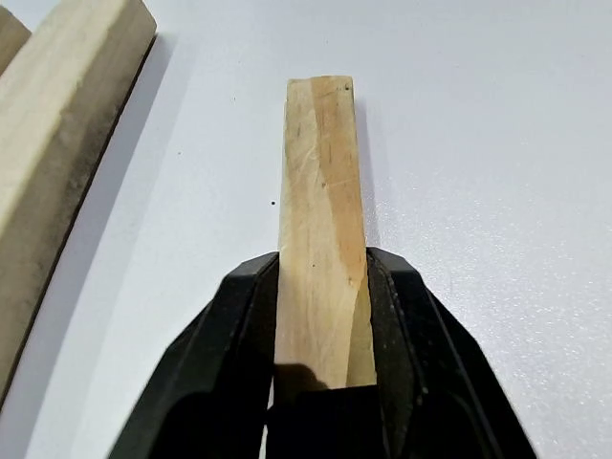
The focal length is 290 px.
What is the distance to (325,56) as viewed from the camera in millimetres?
166

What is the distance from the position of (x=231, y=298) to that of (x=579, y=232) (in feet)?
0.424

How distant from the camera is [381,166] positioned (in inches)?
5.28

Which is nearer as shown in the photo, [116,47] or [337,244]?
[337,244]

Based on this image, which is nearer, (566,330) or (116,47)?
(566,330)

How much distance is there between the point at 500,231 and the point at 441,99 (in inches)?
2.94

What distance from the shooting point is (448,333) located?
0.063 meters

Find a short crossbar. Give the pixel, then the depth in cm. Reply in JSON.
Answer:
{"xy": [320, 191], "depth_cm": 11.1}

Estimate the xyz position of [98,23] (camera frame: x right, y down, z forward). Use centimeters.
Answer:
(-11.7, -11.7, 15.2)

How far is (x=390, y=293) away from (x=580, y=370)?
0.246 ft

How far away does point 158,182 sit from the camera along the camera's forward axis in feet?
0.456

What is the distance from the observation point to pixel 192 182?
138 mm

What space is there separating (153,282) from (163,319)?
17 mm

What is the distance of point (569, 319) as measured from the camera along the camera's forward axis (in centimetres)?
9.8

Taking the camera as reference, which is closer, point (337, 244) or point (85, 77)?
point (337, 244)

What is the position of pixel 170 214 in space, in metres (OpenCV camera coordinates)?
(-0.066, -0.013, 0.132)

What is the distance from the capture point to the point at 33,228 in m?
0.115

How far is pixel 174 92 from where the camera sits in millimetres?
163
